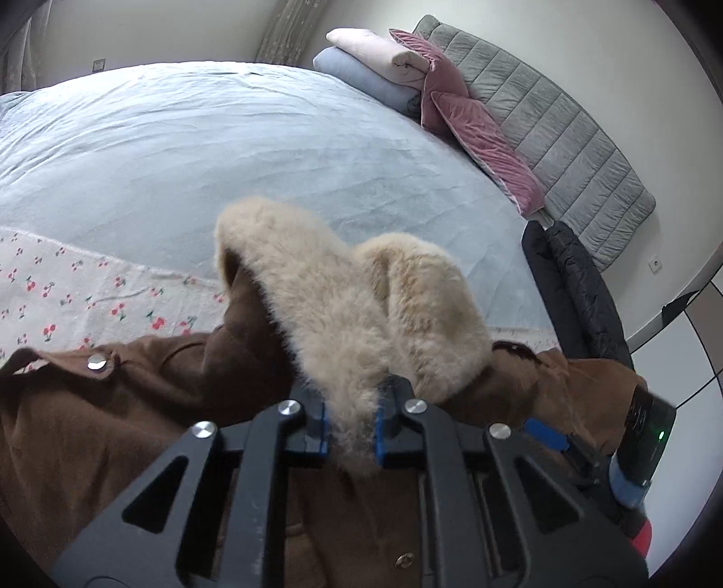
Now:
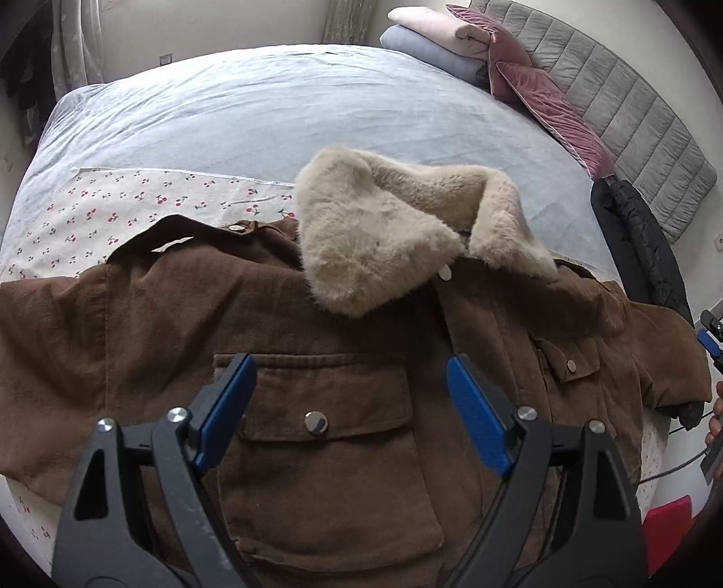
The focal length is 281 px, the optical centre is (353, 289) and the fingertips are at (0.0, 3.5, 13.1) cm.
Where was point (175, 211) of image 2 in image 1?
[41, 305]
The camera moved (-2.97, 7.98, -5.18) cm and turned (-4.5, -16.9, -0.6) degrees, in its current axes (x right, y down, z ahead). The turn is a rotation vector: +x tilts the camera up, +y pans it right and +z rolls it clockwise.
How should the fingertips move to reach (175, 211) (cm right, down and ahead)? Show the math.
Same point in image 1: (41, 305)
Lens distortion: too large to triangulate
Depth ≈ 23.7 cm
Right of the camera ≈ -18.3 cm
Down from the camera ≈ -8.0 cm
From the fingertips = (right, down, depth) − fingertips = (-18.3, -8.0, 23.7) − (0.0, 3.5, 13.1) = (-18.3, -11.5, 10.6) cm
Between the fingers? no
